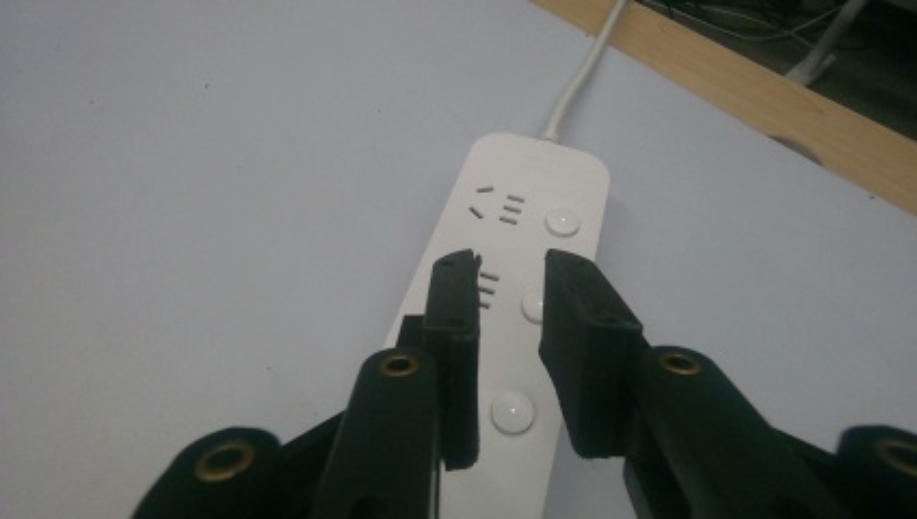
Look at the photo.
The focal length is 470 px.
The round button @ column 511, row 407 has a width of 1.3 centimetres.
